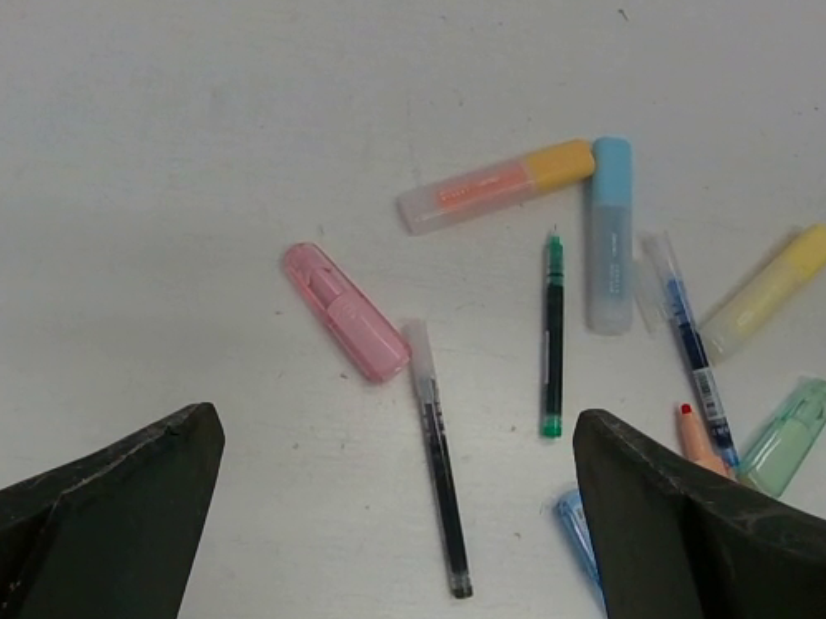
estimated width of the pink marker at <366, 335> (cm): 2.5
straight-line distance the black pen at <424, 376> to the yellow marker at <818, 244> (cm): 26.5
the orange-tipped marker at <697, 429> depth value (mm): 363
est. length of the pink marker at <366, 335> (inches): 3.4
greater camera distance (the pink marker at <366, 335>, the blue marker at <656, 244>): blue marker
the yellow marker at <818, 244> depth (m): 0.400
